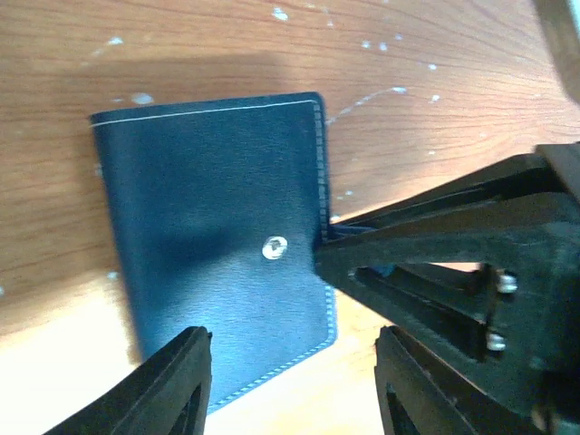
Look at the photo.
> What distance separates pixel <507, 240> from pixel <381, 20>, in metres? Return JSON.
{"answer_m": 0.139}
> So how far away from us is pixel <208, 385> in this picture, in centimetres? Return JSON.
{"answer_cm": 10.1}
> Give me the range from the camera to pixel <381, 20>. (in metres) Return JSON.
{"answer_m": 0.179}
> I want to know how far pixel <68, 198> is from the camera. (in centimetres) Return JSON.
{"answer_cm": 10.9}
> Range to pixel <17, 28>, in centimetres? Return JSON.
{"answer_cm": 9.7}
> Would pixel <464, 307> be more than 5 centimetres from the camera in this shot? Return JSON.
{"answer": true}
